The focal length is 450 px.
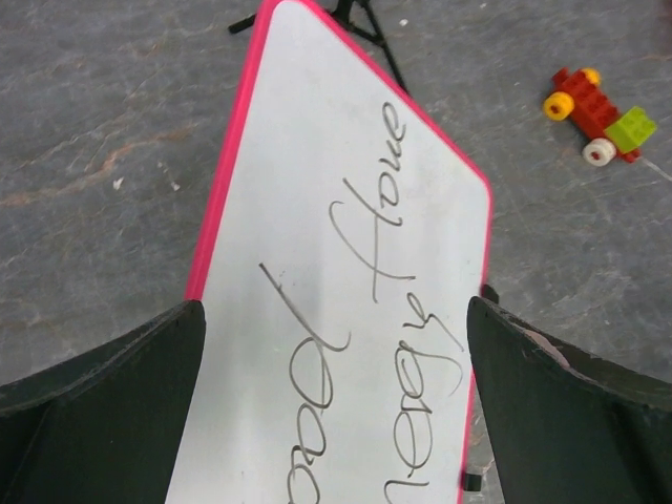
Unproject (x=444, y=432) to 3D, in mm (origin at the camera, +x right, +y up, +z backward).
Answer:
(82, -136, -341)

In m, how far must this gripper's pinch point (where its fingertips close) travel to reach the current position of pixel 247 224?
0.08

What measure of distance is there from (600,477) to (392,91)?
0.874 feet

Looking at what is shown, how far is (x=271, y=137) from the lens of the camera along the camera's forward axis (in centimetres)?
21.8

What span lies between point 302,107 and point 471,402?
0.28 metres

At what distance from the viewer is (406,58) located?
0.46m

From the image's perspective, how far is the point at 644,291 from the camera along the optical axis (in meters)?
0.46

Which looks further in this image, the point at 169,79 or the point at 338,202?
the point at 169,79

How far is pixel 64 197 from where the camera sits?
37.8 centimetres

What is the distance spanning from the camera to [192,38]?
16.79 inches

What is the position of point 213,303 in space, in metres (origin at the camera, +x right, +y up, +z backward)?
(-0.052, -0.022, -0.192)

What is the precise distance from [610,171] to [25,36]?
1.907 ft

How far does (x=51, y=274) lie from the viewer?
1.195 feet

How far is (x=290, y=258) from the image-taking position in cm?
22.6

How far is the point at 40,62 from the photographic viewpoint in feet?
1.30

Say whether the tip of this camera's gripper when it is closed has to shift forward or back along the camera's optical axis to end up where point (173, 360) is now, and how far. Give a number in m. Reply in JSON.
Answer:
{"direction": "back", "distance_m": 0.029}

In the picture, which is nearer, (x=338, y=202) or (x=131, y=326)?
(x=338, y=202)

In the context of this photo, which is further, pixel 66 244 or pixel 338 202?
pixel 66 244

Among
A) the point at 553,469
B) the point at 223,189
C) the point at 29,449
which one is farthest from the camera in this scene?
the point at 223,189

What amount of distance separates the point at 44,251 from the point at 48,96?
0.453ft

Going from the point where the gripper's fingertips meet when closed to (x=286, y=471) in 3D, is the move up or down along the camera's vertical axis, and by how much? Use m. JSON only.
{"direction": "down", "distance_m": 0.088}

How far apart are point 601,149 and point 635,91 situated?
11.9cm

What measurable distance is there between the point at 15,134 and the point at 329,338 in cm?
33.3

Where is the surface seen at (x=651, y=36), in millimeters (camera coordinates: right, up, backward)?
(371, 254, -526)

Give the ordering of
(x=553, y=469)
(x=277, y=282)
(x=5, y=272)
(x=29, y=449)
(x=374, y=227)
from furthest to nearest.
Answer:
(x=5, y=272)
(x=374, y=227)
(x=277, y=282)
(x=553, y=469)
(x=29, y=449)

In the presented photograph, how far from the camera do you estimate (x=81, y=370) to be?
89mm

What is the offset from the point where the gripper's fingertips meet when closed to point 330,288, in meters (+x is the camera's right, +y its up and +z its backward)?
(-0.002, -0.001, -0.099)
